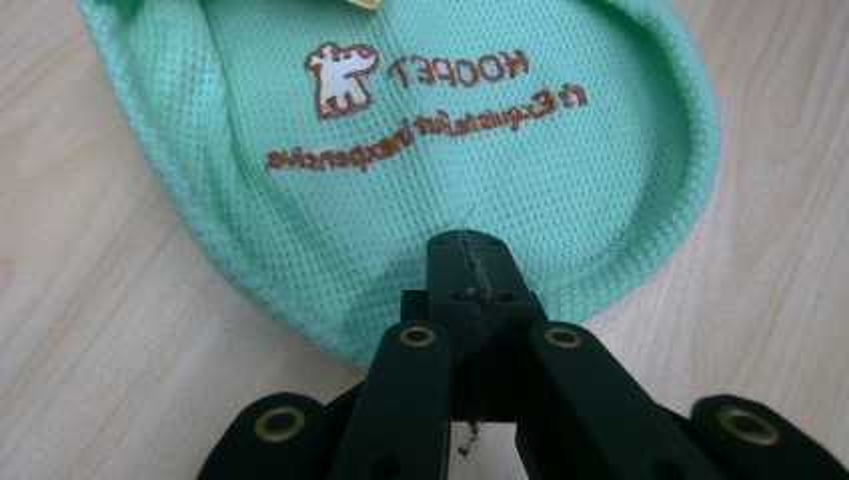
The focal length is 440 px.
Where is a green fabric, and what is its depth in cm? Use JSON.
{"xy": [575, 175], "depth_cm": 12.3}
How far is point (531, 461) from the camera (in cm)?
6.9
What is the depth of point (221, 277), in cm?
10.7
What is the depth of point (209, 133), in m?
0.095
